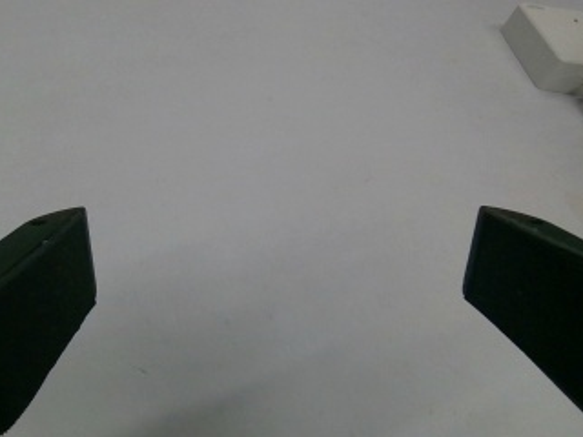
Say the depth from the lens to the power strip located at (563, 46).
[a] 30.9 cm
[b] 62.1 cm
a
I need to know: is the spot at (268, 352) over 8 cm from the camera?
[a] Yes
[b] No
a
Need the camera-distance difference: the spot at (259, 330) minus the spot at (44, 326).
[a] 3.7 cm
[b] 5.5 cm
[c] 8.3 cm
c
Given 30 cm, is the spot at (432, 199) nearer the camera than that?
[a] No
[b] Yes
b
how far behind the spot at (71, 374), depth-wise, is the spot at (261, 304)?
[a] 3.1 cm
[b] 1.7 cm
a
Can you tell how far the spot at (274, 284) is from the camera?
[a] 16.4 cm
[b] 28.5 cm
a
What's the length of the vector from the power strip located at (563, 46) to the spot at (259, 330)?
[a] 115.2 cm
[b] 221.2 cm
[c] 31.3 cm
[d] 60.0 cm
c
